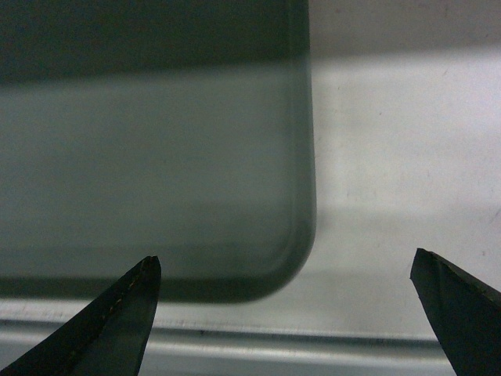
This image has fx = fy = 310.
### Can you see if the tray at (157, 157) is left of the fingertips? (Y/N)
Y

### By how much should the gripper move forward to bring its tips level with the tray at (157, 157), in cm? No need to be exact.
7 centimetres

